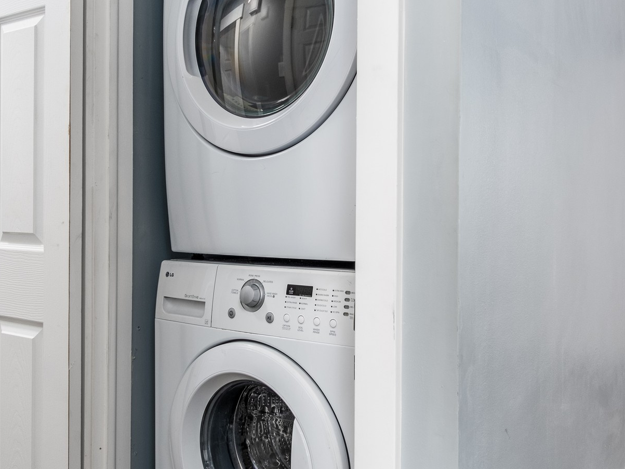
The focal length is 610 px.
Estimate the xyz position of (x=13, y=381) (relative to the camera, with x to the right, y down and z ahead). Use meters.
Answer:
(-0.73, 0.36, 1.49)

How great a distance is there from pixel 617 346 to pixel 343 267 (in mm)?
973

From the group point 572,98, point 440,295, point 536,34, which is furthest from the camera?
point 572,98

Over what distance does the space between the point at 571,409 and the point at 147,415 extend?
40.3 inches

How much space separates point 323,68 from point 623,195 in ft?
3.76

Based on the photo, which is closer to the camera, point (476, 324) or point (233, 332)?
point (476, 324)

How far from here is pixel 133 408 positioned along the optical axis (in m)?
1.51

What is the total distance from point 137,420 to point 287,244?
64cm

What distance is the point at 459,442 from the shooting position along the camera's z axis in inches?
36.2

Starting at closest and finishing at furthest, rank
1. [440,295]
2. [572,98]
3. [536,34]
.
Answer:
[440,295], [536,34], [572,98]

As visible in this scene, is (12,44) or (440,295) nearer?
(440,295)

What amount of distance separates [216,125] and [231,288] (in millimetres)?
359

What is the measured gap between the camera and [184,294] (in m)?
1.41

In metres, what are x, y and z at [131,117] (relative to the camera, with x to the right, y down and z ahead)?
(-0.44, -0.29, 1.48)

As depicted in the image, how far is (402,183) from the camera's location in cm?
95

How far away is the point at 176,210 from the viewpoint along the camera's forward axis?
1.46 m

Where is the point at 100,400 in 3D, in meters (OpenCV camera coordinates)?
(-0.50, 0.39, 1.43)

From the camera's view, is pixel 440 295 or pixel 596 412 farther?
pixel 596 412

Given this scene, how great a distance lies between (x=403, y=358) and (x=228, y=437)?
2.09ft

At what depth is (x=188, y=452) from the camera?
4.49ft

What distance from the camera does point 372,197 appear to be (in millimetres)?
963

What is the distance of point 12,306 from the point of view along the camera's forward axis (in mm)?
1485

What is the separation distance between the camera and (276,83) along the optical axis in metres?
1.30
